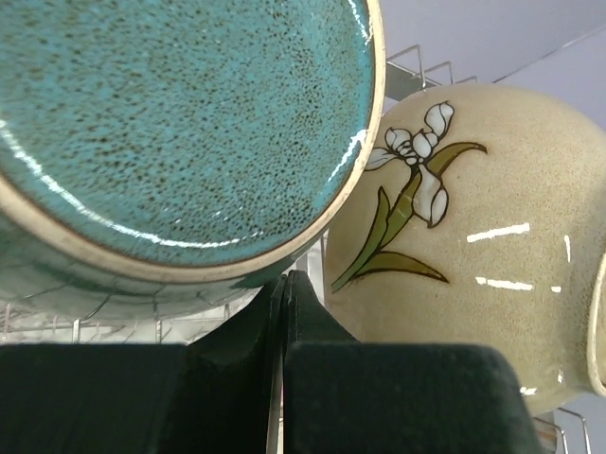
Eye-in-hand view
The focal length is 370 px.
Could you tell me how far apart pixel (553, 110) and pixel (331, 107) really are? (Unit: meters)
0.111 m
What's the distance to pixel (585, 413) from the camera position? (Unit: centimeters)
59.7 cm
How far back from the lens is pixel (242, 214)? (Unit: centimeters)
8.2 cm
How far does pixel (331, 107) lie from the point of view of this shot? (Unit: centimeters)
9.1 cm
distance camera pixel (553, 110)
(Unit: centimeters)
14.8 cm
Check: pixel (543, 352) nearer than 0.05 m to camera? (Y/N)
N
